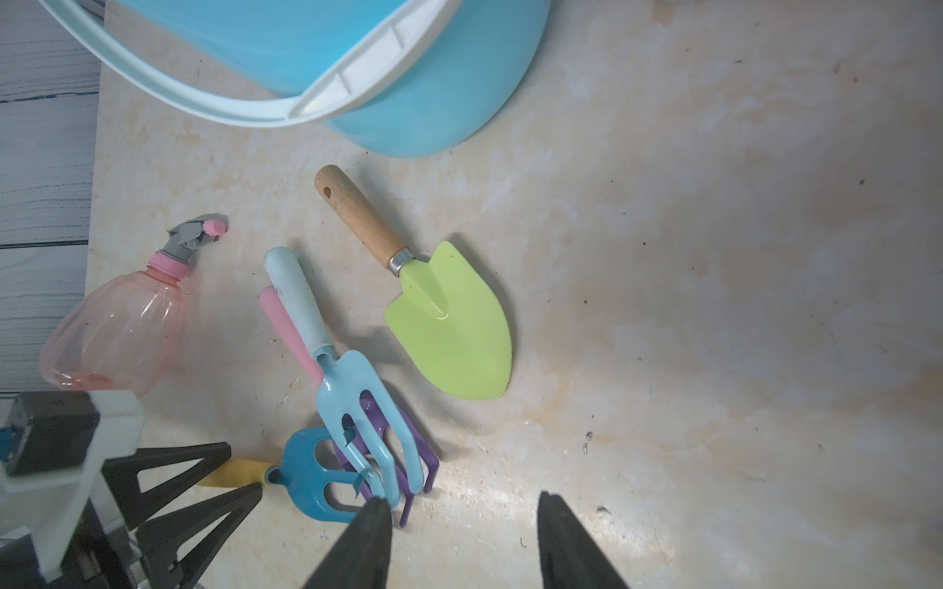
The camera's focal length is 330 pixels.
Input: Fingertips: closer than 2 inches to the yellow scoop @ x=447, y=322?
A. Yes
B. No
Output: B.
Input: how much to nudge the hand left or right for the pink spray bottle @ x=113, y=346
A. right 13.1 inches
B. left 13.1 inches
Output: B.
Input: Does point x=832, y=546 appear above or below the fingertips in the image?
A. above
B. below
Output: B.
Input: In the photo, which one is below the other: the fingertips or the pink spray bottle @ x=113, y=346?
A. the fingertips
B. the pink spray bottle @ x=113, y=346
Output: A.
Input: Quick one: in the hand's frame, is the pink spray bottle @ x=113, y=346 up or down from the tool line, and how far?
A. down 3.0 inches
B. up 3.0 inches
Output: A.
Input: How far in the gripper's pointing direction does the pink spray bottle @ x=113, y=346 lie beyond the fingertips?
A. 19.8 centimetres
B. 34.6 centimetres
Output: A.
